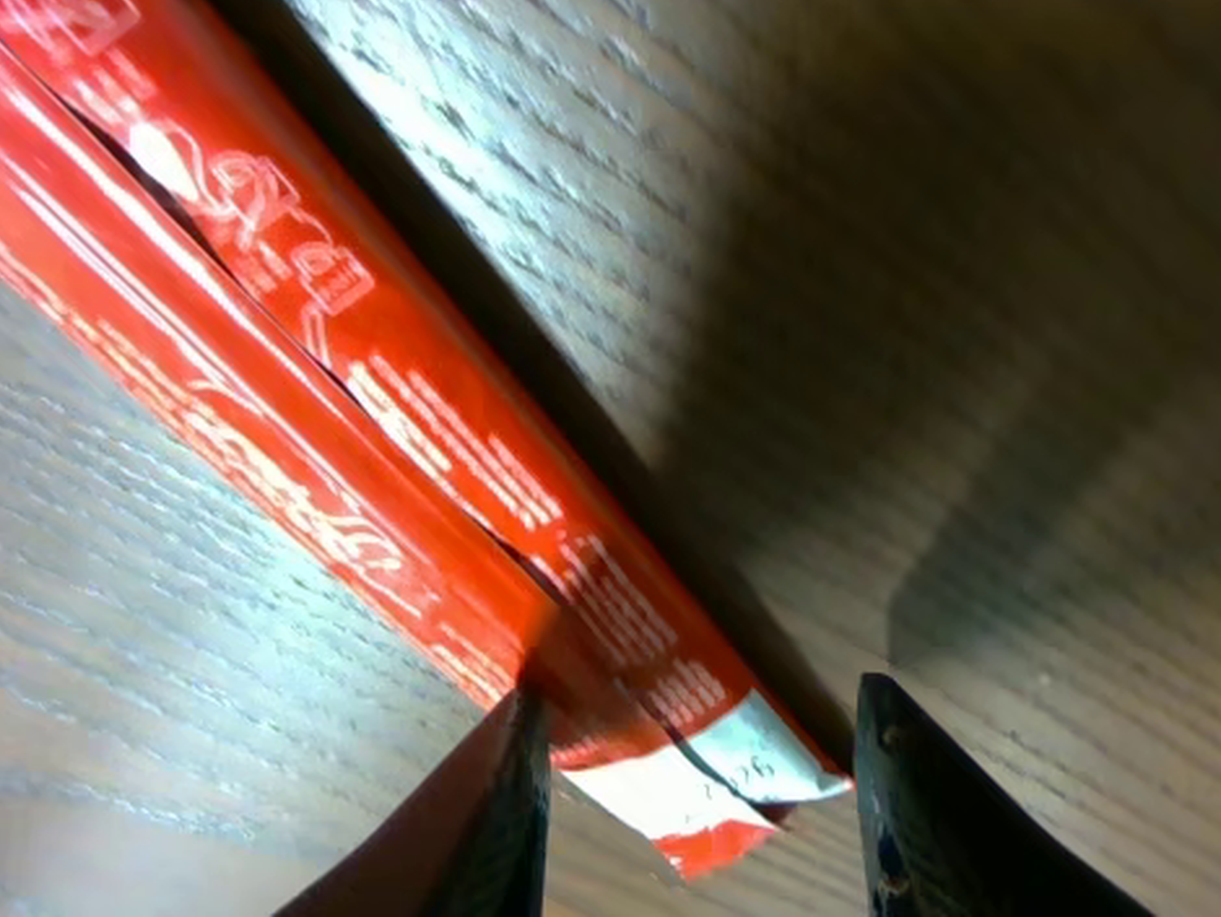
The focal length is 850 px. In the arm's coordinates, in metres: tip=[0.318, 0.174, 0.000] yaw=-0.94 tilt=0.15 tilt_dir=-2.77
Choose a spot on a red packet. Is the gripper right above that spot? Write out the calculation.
Red packet: at (81, 125)
Where the gripper would land: (683, 712)
Gap right in the image: about -0.045 m
Gap up in the image: about 0.067 m
Image right, in the arm's axes = (cos(yaw), sin(yaw)) = (cos(-0.94), sin(-0.94)) = (0.590, -0.808)
Image up, in the arm's axes = (-sin(yaw), cos(yaw)) = (0.808, 0.590)
Move = gap right * image right + gap up * image up = -0.045 * (0.590, -0.808) + 0.067 * (0.808, 0.590) = (0.028, 0.076) m
Target = tip + move = (0.318, 0.174) + (0.028, 0.076) = (0.346, 0.250) m
Distance to move = sqrt(0.028^2 + 0.076^2) = 0.081 m
Lined up (within 0.02 m)? 0.081 >= 0.02, so no
